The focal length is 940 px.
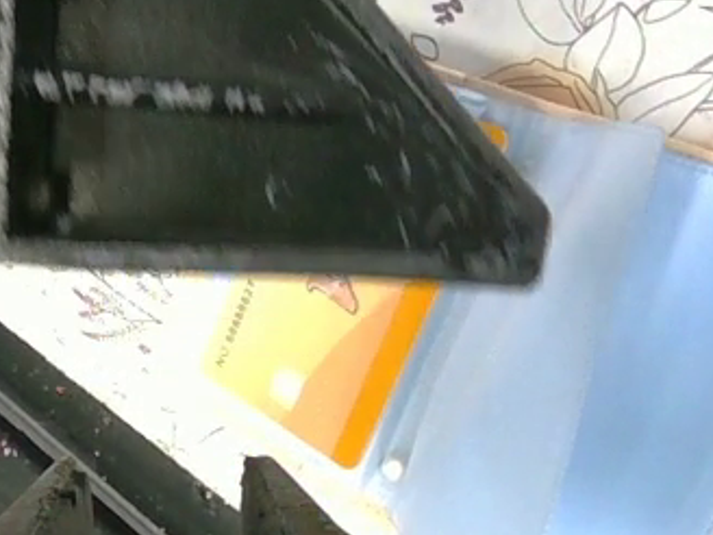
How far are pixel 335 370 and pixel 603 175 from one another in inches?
2.99

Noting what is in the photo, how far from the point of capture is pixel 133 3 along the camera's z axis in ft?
0.427

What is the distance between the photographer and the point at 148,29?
5.16 inches

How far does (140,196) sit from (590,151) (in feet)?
0.352

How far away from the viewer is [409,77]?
0.453ft

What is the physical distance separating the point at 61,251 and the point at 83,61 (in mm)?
27

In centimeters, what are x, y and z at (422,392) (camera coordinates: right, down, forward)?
(1.5, 3.0, 22.8)

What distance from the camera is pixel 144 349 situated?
0.900 ft

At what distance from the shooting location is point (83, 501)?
0.418ft

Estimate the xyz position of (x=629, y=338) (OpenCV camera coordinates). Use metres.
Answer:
(0.052, 0.015, 0.199)

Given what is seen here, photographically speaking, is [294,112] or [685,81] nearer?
[294,112]

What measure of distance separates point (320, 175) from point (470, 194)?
0.071 ft

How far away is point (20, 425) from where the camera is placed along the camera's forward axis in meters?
0.301

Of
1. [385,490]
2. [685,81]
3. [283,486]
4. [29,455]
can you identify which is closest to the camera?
[283,486]

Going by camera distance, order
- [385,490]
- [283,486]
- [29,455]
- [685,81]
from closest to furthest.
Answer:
[283,486], [685,81], [385,490], [29,455]

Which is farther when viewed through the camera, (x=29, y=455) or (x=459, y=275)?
(x=29, y=455)

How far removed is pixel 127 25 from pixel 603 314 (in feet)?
0.382

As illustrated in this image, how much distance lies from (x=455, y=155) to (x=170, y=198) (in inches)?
1.61

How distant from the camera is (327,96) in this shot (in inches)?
5.37

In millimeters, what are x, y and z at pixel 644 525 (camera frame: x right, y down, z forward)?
(56, 52, 197)

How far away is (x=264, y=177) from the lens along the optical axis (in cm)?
13.6

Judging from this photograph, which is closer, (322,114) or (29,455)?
(322,114)

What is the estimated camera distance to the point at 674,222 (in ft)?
0.643
